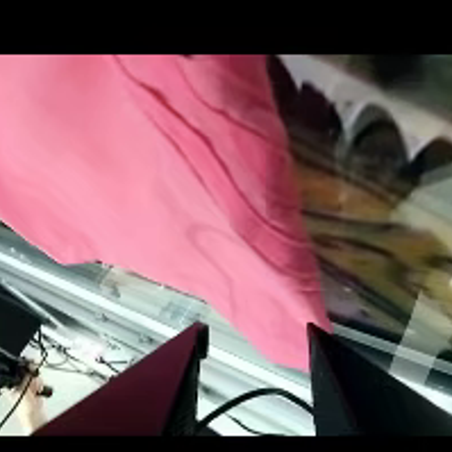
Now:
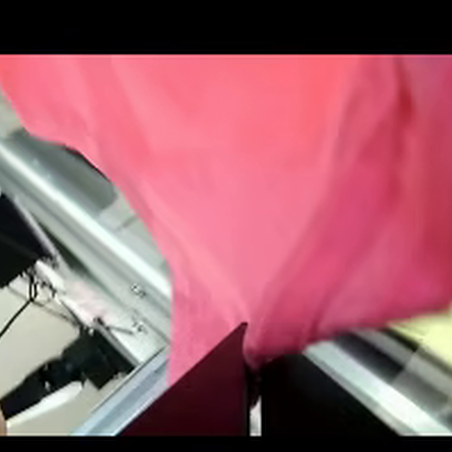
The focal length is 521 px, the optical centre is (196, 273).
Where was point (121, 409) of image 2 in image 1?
hidden
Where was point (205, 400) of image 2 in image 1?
on the gripper
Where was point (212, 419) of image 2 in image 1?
on the gripper
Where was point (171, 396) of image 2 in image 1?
on the gripper
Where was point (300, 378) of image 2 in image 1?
on the gripper
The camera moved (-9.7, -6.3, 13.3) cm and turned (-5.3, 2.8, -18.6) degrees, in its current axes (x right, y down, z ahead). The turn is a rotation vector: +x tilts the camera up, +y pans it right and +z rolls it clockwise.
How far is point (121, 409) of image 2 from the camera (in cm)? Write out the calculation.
Same point in image 1: hidden, so can't triangulate
Depth by eye ≈ 49.2 cm
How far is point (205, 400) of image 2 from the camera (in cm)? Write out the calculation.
Same point in image 1: it moves with the camera, so can't triangulate
Depth by eye ≈ 11.2 cm
